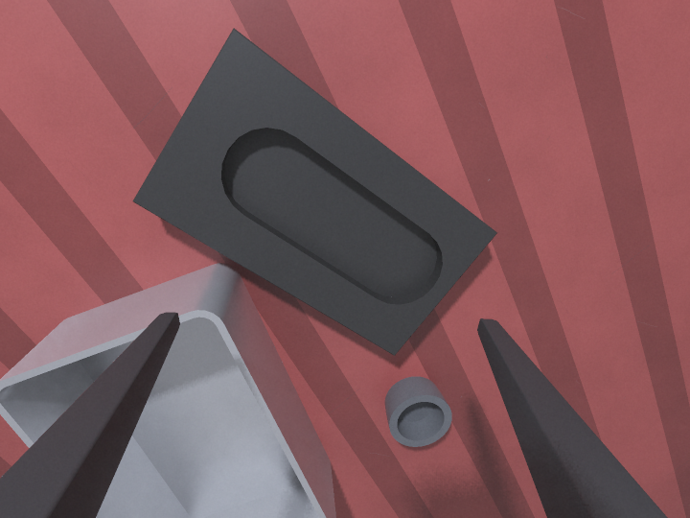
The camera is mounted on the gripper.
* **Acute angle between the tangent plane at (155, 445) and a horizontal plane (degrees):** 0
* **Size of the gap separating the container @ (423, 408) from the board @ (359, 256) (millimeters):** 27
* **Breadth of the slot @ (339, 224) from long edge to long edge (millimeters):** 35
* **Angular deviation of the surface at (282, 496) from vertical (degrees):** 0
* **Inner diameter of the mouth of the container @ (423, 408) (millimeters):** 24
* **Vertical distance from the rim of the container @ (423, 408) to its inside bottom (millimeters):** 13
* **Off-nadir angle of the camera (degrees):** 21
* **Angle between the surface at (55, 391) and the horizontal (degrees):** 90
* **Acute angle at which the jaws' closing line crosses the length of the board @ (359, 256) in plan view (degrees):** 34
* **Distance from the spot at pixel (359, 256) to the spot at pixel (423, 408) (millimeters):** 97
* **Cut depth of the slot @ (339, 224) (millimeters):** 8
